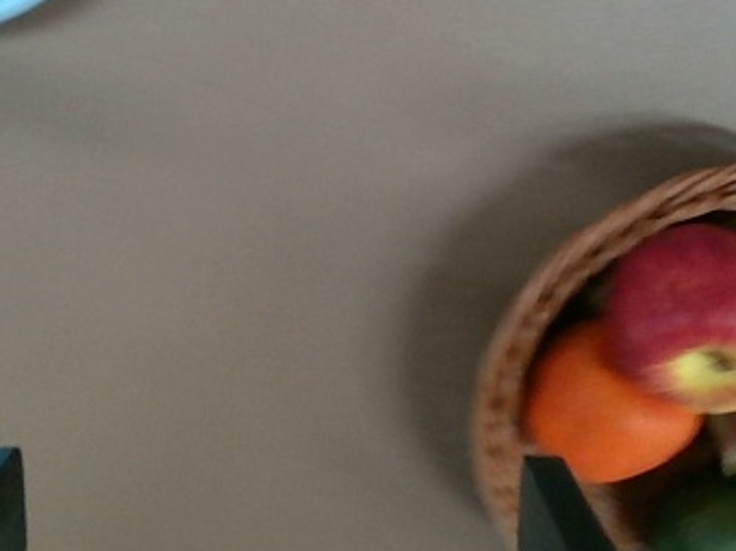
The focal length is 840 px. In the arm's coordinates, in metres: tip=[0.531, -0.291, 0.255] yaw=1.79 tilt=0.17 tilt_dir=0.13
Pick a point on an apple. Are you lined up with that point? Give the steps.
Apple: at (702, 313)
Spot straight below the gripper: (311, 176)
Gap right in the image ≈ 0.147 m
Gap up in the image ≈ -0.028 m
Image right, in the arm's axes = (cos(yaw), sin(yaw)) = (cos(1.79), sin(1.79)) = (-0.217, 0.976)
Image up, in the arm's axes = (-sin(yaw), cos(yaw)) = (-0.976, -0.217)
Move = gap right * image right + gap up * image up = 0.147 * (-0.217, 0.976) + (-0.028) * (-0.976, -0.217) = (-0.005, 0.150) m
Goal = tip + move = (0.531, -0.291) + (-0.005, 0.150) = (0.526, -0.141) m
Distance to move = sqrt((-0.005)^2 + 0.150^2) = 0.150 m
Lined up (within 0.02 m)? 0.150 >= 0.02, so no
